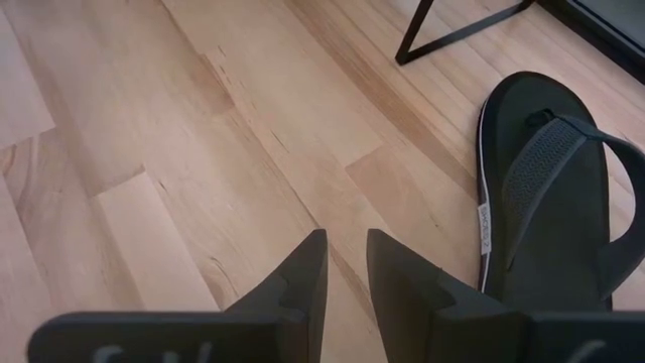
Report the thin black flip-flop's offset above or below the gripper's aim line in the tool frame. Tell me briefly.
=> Approximately 84 mm down.
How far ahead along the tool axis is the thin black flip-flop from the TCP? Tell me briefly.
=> About 101 mm along the axis.
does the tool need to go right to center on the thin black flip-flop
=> Yes
